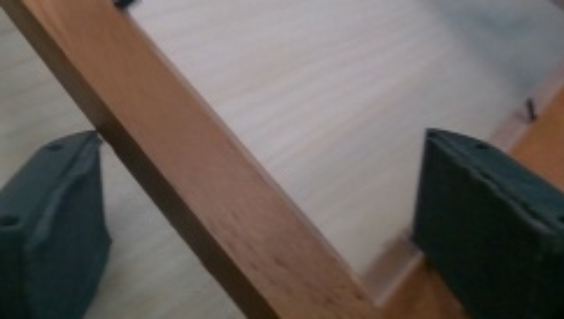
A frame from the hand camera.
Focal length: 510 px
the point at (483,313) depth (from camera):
8.5 centimeters
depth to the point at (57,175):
7.3 centimeters
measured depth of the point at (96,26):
8.9 centimeters
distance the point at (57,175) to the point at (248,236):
3.1 centimeters
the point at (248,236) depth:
8.2 centimeters
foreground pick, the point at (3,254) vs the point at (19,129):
the point at (3,254)
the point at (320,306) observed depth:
8.2 centimeters
